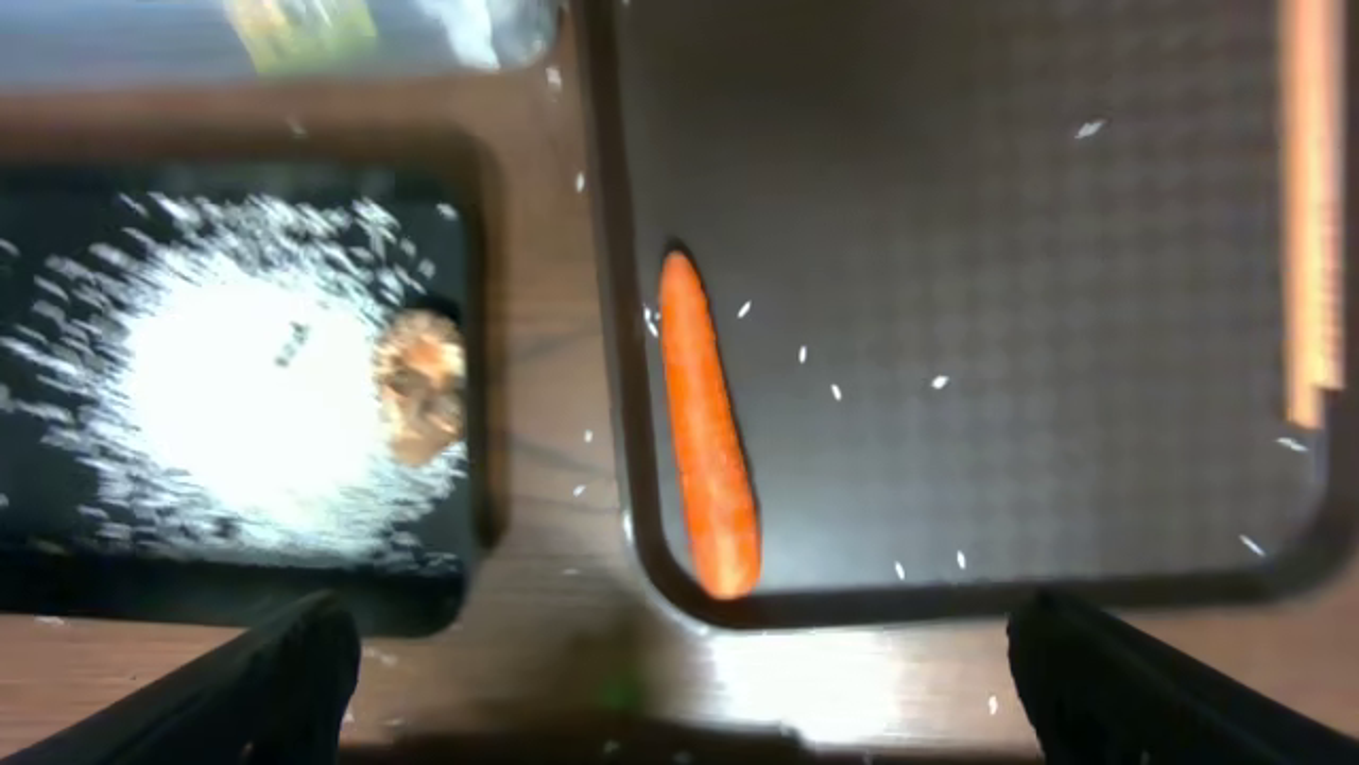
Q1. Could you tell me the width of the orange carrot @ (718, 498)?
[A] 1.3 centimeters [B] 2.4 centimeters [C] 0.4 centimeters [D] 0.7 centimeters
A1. B

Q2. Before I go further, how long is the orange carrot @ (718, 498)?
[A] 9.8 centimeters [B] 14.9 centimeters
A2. B

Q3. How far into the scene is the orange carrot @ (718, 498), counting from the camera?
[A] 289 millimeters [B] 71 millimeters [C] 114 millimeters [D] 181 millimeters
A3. A

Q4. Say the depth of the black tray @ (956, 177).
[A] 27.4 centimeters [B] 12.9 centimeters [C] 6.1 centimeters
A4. A

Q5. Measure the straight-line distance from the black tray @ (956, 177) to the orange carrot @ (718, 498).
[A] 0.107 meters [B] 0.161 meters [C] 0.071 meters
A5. B

